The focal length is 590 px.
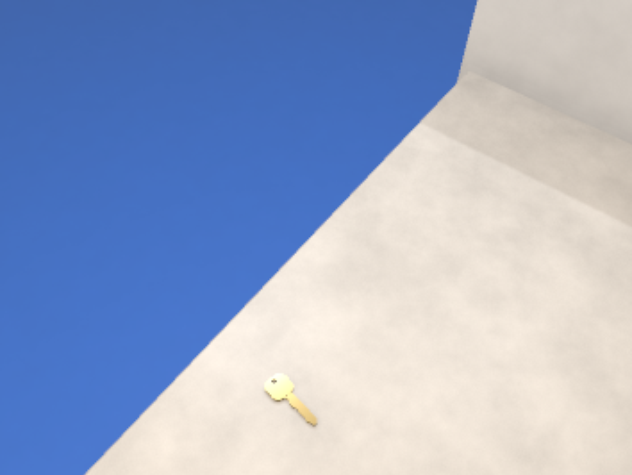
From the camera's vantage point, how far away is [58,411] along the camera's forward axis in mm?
1198

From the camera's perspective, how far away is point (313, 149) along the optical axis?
1.680 m

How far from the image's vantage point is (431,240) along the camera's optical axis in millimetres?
558

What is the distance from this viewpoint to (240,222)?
4.958 ft

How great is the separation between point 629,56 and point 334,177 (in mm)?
1055

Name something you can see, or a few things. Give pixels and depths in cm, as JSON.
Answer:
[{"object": "key", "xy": [286, 393], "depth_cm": 45.6}]

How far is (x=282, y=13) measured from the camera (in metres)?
2.086

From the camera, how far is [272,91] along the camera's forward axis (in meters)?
1.829

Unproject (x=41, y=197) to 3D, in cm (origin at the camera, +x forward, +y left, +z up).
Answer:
(155.2, 68.7, 9.7)

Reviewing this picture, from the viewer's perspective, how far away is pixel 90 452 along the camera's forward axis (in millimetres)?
1147

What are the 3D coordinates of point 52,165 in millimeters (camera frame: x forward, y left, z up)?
(1622, 688, 186)

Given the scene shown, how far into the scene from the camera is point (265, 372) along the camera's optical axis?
47.1 cm
